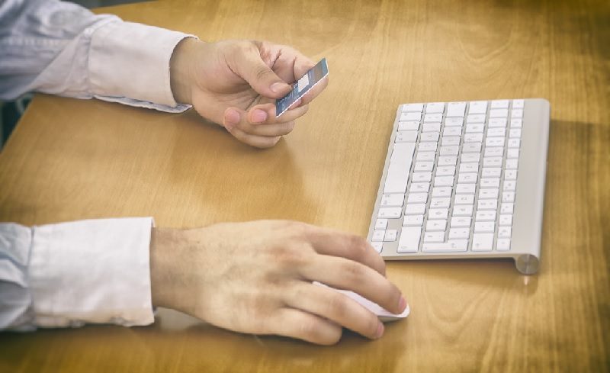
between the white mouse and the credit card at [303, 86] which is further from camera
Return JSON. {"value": "credit card"}
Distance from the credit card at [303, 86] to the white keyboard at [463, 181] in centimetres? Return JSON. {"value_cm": 17.2}
